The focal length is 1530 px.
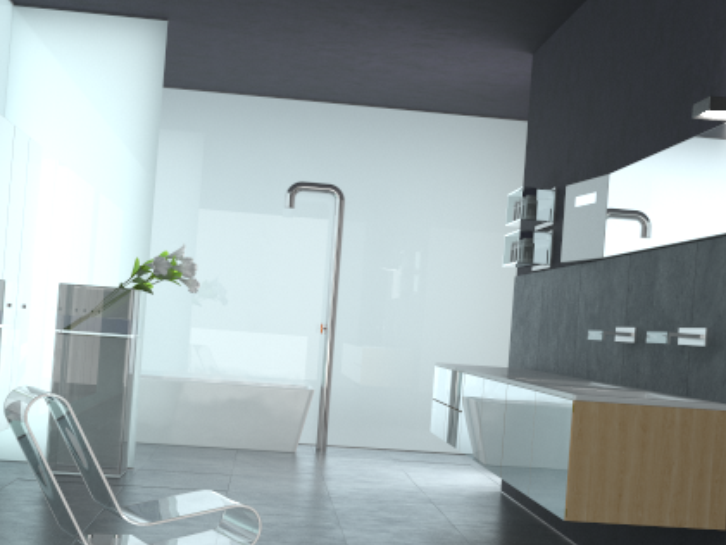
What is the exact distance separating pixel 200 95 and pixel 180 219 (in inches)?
54.0

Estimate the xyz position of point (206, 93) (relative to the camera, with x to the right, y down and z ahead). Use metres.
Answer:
(-1.70, -1.94, 16.88)

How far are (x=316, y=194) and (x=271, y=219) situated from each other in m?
0.57

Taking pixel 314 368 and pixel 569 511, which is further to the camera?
pixel 314 368

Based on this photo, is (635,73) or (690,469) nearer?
(690,469)

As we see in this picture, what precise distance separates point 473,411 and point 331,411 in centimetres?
716

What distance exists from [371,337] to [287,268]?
1198 mm

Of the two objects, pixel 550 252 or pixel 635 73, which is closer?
pixel 635 73

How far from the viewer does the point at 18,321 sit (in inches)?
468

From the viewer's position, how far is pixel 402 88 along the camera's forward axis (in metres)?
15.7

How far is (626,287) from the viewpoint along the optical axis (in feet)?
29.3

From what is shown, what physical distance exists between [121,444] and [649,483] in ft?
20.7

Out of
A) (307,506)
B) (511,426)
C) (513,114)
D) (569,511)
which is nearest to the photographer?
(569,511)

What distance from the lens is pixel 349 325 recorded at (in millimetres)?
16895

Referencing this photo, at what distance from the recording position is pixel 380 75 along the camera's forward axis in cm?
1495

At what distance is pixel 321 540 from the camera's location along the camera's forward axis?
9.32 meters

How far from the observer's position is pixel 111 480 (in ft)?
39.1

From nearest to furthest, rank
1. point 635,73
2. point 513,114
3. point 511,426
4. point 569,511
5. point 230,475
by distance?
point 569,511 < point 511,426 < point 635,73 < point 230,475 < point 513,114

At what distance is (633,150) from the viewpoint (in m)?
9.12

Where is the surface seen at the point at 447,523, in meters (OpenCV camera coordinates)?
(0.59, 1.75, 10.58)

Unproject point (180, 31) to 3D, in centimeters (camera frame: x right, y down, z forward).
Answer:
(-159, -210, 1360)

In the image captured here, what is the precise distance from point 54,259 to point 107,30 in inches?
77.5

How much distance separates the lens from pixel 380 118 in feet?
55.7
